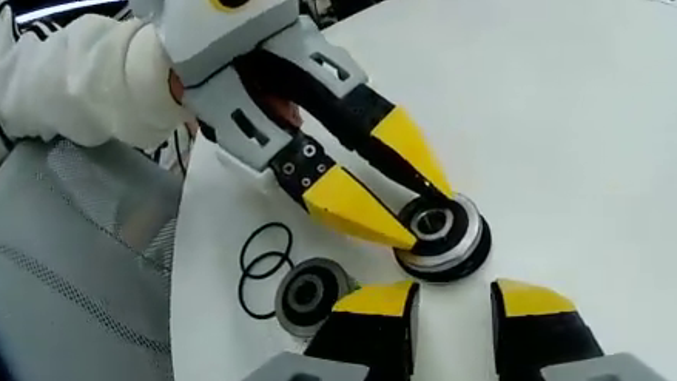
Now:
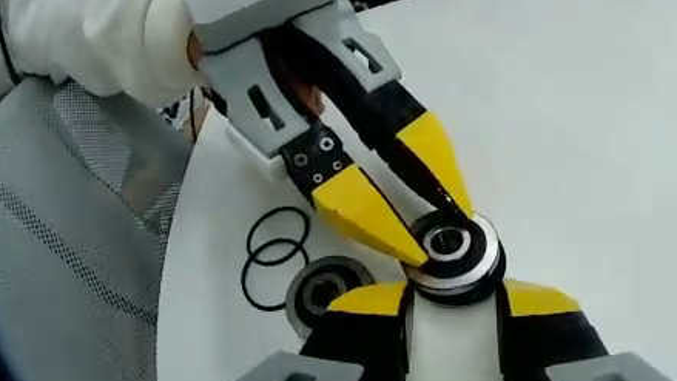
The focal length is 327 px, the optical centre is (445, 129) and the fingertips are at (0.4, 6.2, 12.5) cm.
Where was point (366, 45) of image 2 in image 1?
[332, 57]
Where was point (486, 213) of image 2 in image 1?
[465, 192]
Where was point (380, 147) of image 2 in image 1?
[358, 146]
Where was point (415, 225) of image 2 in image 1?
[402, 213]
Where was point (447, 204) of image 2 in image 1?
[427, 188]
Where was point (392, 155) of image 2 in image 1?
[370, 151]
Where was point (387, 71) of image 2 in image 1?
[355, 77]
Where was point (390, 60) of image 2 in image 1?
[356, 67]
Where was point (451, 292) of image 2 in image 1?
[439, 268]
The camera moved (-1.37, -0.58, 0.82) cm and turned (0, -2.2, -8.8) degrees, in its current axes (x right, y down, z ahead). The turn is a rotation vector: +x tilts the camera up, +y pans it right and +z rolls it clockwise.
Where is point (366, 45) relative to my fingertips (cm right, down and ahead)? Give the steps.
Match in image 1: (332, 57)
Lens distortion: too large to triangulate
Estimated depth: about 15.0 cm
Right of the camera: about -3.8 cm
Down from the camera: about -4.1 cm
Offset = (right, down, depth) - fingertips = (-3.8, -4.1, 15.0) - (0.4, 6.2, 12.5) = (-4.2, -10.3, 2.5) cm
Is that point where the fingertips would close? no
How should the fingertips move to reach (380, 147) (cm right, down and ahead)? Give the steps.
Match in image 1: (358, 146)
Lens distortion: too large to triangulate
Estimated depth: about 14.3 cm
Right of the camera = (x - centre x) * depth / focal length = (380 - 445) * 14.3 / 327 = -2.8 cm
Down from the camera = (y - centre y) * depth / focal length = (147 - 129) * 14.3 / 327 = 0.8 cm
Offset = (right, down, depth) - fingertips = (-2.8, 0.8, 14.3) - (0.4, 6.2, 12.5) = (-3.2, -5.4, 1.8) cm
Is that point where the fingertips would close? no
